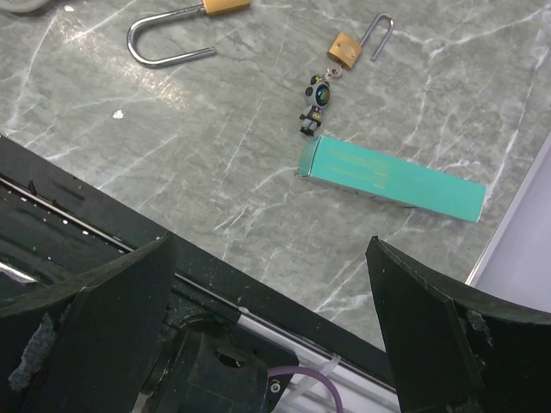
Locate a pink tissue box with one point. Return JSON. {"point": null}
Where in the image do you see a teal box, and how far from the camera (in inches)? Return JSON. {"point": [392, 179], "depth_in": 13}
